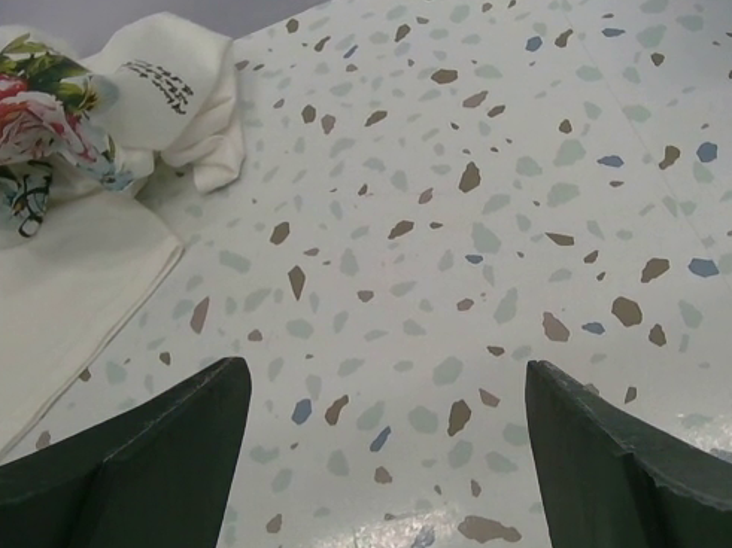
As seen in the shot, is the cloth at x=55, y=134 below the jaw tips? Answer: No
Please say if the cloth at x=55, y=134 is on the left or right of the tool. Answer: Left
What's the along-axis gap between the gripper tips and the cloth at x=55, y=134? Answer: ~23.4 cm
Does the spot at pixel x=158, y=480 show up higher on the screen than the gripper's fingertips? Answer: No
